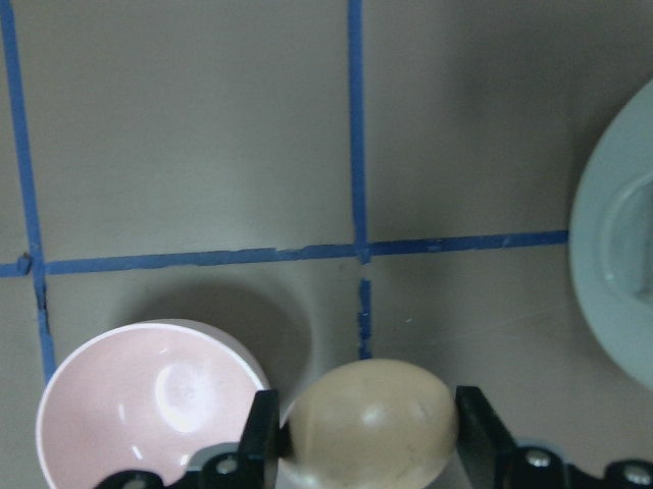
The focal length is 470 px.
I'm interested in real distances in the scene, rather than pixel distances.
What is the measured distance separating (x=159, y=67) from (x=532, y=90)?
25.9 cm

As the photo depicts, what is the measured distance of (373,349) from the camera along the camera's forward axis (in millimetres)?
356

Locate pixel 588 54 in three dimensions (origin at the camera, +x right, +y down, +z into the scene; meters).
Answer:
(0.178, -0.132, 0.325)

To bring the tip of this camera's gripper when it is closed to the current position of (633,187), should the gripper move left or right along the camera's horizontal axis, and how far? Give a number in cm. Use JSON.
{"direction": "right", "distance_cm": 13.1}

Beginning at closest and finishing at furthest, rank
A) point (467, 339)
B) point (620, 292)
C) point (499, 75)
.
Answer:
point (620, 292) → point (499, 75) → point (467, 339)

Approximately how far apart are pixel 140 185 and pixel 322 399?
0.25 metres

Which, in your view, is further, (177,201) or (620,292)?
(177,201)

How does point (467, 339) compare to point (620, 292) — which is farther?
point (467, 339)

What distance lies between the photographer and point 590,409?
1.180 ft

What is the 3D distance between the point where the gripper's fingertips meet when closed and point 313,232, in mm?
198

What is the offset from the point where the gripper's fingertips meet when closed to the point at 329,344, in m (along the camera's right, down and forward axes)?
(-0.013, 0.017, 0.195)

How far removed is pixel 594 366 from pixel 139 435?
0.34 m

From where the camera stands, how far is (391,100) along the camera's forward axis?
1.086 ft

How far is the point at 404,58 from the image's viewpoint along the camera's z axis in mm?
327

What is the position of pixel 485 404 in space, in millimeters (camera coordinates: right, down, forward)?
(47, 48, 142)

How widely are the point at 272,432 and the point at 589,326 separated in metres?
0.30

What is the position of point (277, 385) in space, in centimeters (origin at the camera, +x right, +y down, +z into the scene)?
(-4.0, 10.6, 36.0)

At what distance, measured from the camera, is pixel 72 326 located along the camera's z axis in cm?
35.6

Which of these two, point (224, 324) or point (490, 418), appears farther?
point (224, 324)

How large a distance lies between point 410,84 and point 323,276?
5.89 inches

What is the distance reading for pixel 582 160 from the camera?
0.33 m

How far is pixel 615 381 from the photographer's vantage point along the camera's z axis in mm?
357

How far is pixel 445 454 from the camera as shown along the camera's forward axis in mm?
141

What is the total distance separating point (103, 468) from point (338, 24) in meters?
0.35

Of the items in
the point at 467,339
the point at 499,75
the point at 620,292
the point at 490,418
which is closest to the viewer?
the point at 490,418

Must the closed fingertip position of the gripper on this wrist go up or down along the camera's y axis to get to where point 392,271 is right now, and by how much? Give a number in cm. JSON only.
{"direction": "up", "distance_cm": 3.9}

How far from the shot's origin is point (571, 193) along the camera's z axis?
0.34 meters
